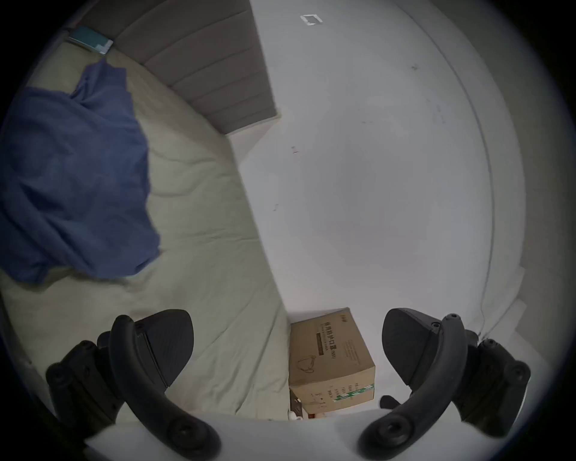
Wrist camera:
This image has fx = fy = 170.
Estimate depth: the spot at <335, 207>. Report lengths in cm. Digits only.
109.4

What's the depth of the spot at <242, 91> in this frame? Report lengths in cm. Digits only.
59.2

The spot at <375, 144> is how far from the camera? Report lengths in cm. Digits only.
99.5

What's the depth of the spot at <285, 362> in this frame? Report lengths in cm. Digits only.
85.2

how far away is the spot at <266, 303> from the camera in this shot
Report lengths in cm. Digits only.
92.0

